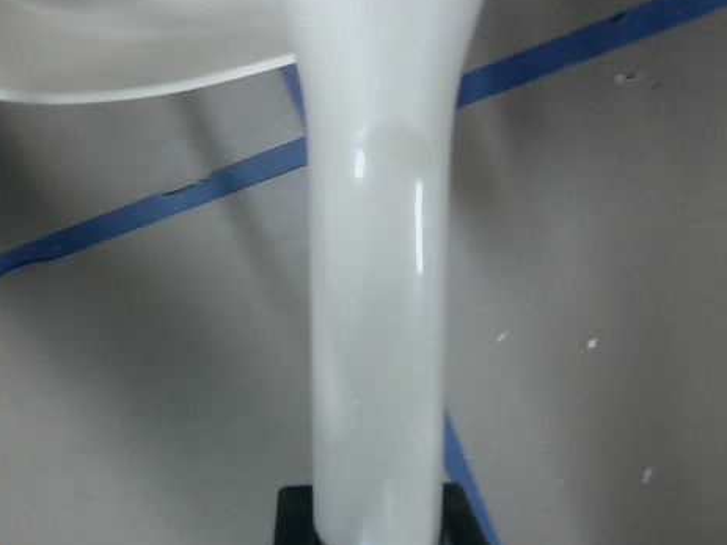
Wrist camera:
Question: i need the depth for the spot at pixel x=148, y=168
I need it in inches. Answer in JSON.
Answer: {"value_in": 10.1}

Question: Given the spot at pixel x=668, y=49 and the spot at pixel x=80, y=343, return the one closer to the camera. Answer in JSON.
Answer: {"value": "spot at pixel x=668, y=49"}

Question: What's the depth of the spot at pixel x=533, y=448 in this frame, in inches? Answer in JSON.
Answer: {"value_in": 11.5}

Question: Looking at this photo, what's the depth of the spot at pixel x=200, y=32, in inches? Answer in JSON.
Answer: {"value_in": 9.0}

